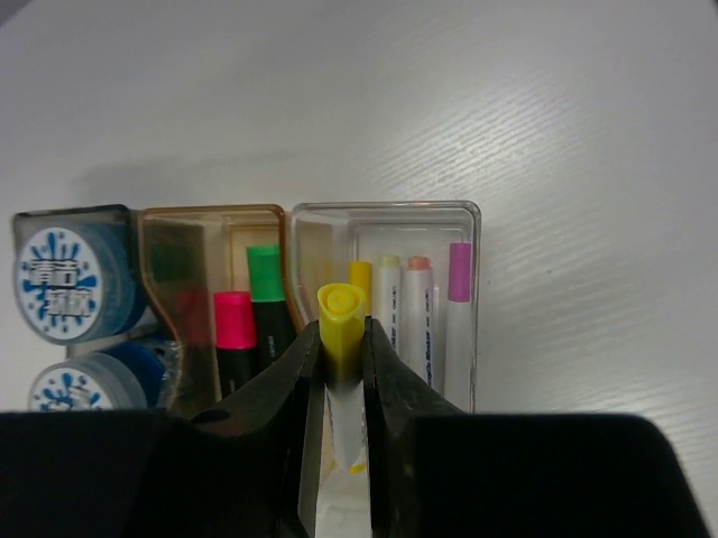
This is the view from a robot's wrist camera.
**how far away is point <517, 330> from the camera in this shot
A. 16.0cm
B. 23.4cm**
B. 23.4cm

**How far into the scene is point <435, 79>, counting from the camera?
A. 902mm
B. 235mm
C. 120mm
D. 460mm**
B. 235mm

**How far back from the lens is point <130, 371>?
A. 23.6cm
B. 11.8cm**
A. 23.6cm

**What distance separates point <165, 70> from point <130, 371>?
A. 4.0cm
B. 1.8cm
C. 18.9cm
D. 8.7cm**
C. 18.9cm

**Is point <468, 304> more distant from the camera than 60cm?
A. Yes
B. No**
B. No

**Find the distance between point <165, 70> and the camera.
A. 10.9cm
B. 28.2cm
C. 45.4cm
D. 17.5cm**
B. 28.2cm

